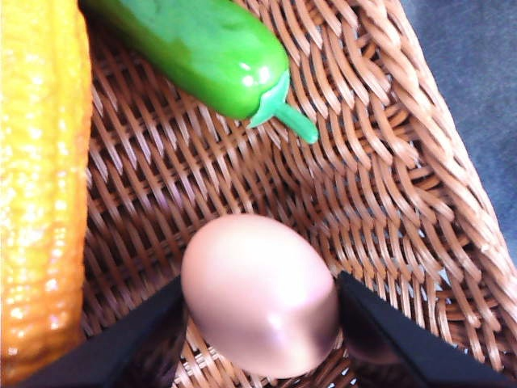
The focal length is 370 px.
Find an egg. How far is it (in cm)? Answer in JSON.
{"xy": [261, 297], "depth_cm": 9.4}
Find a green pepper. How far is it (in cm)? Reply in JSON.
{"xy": [216, 52], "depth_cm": 11.0}
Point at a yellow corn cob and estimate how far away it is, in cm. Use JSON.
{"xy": [45, 96], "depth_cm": 9.0}
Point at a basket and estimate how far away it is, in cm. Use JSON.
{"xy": [386, 197], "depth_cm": 12.4}
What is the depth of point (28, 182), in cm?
8.7
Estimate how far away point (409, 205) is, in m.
0.122
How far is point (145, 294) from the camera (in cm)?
13.5
